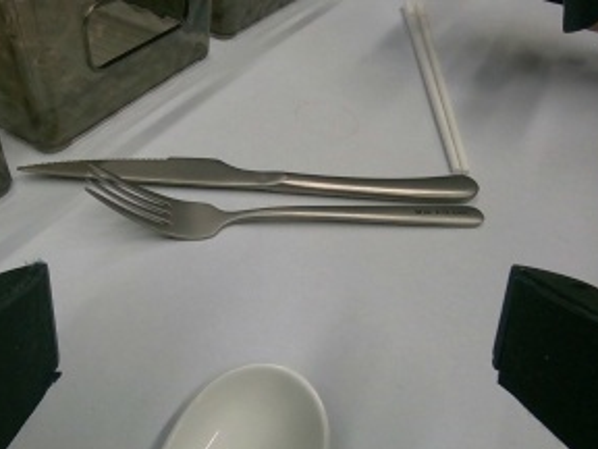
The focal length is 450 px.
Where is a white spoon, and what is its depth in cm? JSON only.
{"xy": [241, 437], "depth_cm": 14.8}
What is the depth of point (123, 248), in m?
0.197
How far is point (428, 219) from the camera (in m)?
0.222
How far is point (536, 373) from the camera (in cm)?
7.6
